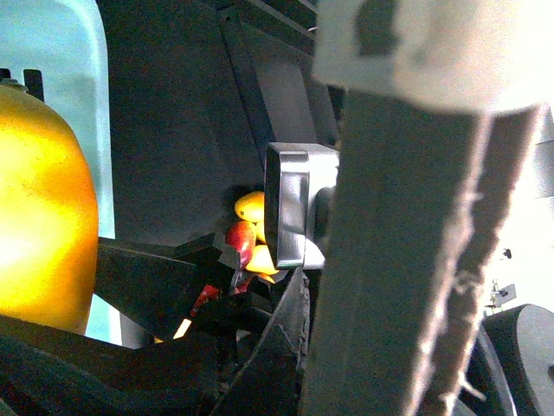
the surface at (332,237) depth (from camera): 78 millimeters
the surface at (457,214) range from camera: 69 millimeters
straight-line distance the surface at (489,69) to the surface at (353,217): 39 millimeters
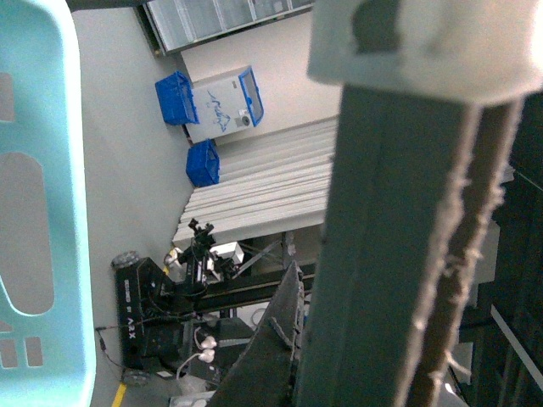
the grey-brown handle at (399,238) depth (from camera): 60 millimeters
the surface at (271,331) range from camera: 83 millimeters
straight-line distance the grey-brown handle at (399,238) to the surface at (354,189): 12 millimeters
